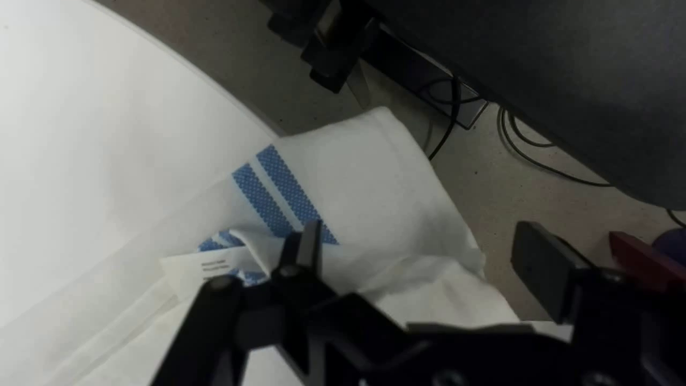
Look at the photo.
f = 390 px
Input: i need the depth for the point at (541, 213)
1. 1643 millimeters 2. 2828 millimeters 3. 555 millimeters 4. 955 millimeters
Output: 4. 955 millimeters
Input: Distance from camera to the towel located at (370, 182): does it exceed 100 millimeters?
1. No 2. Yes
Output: 2. Yes
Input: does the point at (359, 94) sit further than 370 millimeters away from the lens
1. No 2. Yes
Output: 2. Yes
